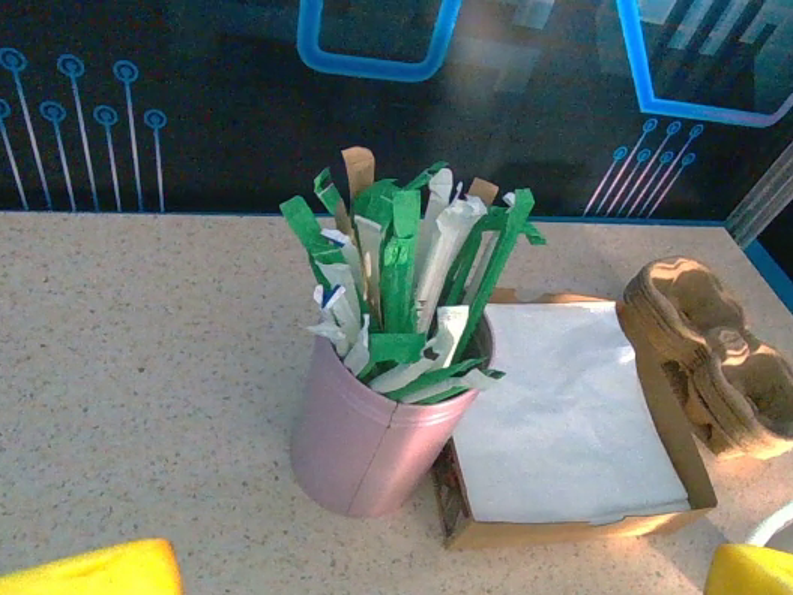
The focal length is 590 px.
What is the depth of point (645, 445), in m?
0.503
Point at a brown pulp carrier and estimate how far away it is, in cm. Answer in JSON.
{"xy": [718, 361], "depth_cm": 53.4}
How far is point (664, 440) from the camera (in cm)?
51.2
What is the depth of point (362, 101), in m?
0.534
